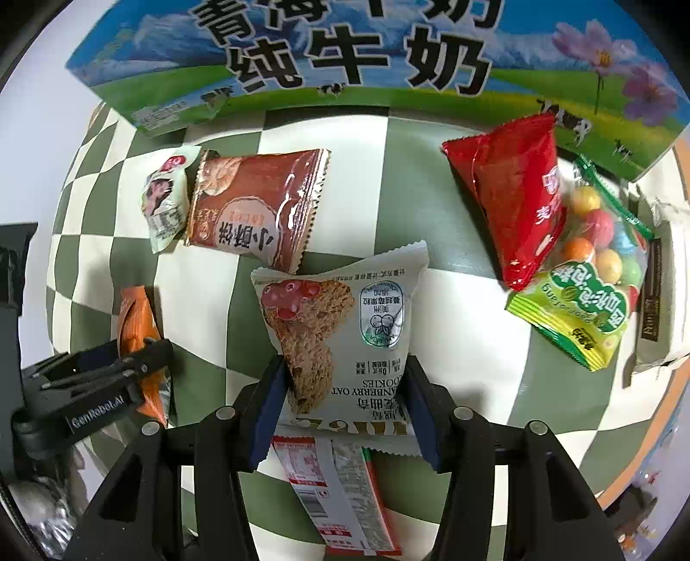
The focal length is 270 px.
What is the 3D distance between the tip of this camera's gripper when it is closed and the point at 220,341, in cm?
6.9

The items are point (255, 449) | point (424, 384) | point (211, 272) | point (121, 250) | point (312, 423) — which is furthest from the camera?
point (121, 250)

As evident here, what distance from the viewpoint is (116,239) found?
156 mm

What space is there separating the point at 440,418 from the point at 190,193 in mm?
172

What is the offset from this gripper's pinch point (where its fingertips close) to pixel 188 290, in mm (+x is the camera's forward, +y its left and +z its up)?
(8, 91, 38)

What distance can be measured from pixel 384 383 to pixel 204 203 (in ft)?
0.423

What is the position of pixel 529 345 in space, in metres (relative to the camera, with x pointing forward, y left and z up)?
(0.097, -0.085, -0.024)

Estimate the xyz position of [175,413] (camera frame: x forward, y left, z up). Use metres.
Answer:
(0.147, 0.117, -0.085)

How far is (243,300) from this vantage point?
0.130m

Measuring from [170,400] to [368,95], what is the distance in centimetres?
21.9

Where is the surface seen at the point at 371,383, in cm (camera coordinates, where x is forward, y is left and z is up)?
(9.6, -1.1, -3.4)

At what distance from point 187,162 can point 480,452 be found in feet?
0.655

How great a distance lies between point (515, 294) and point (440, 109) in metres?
0.089

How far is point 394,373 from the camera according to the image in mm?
94

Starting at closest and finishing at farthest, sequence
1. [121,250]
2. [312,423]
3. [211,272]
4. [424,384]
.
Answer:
[424,384] → [312,423] → [211,272] → [121,250]

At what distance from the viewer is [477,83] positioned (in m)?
0.070

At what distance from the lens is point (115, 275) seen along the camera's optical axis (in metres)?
0.154

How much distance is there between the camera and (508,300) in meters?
0.099

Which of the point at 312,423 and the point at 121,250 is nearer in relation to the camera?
the point at 312,423

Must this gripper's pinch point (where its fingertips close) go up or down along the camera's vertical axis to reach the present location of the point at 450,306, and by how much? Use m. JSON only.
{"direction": "up", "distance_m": 0.031}

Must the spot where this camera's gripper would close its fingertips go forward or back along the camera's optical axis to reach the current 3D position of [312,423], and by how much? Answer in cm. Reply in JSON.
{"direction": "back", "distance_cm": 2.1}

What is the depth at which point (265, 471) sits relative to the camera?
5.55 inches

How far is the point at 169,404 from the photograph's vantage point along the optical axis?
14.6cm

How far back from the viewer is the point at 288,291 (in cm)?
10.5

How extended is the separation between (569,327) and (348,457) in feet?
0.401

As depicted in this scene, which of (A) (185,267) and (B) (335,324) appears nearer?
(B) (335,324)
